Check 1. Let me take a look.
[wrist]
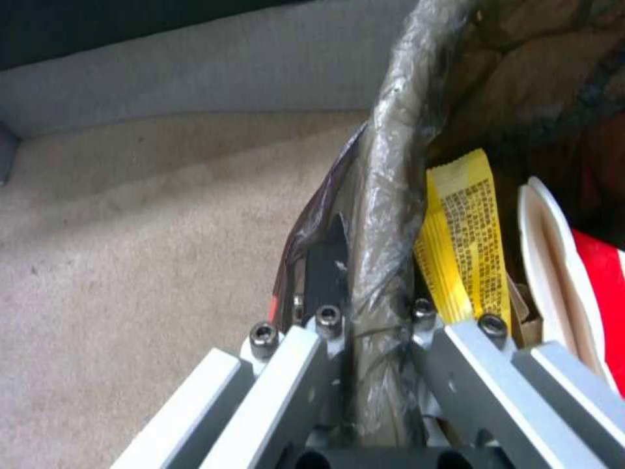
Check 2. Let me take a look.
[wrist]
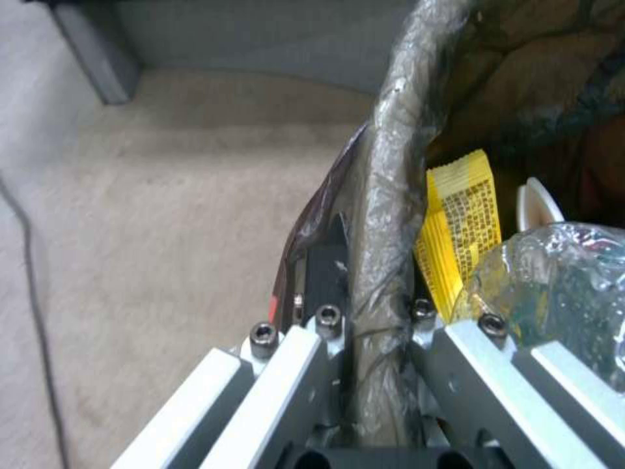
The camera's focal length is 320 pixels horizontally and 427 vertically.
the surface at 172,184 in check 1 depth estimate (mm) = 515
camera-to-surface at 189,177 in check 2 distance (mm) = 528
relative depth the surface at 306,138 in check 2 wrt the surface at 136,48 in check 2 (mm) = -86
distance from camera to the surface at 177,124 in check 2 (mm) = 589
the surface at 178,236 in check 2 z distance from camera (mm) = 477
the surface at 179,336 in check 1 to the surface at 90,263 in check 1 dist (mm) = 182
